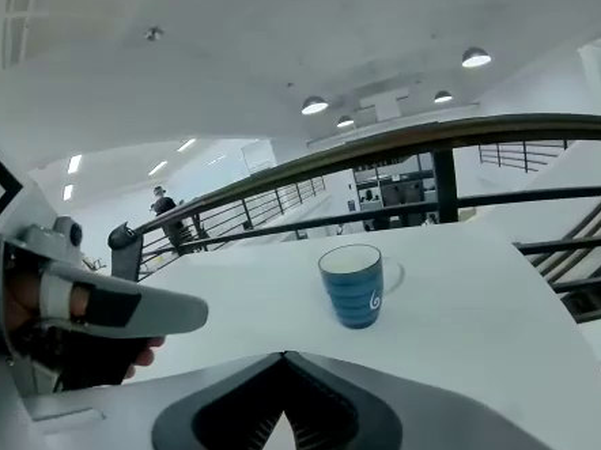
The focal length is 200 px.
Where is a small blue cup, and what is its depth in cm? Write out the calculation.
Position in the image: (347, 265)
Opposite edges: (350, 245), (350, 328)
Span in the image = 328 - 245 = 83 px
Real span ~ 10.8 cm
Distance = focal length * real span / span in the image = 200 * 10.8 / 83 = 26.0 cm
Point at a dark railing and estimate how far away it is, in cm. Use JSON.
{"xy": [438, 139], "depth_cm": 45.0}
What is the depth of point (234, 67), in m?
2.538
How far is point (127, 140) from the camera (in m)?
2.159
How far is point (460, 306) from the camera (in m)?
0.221
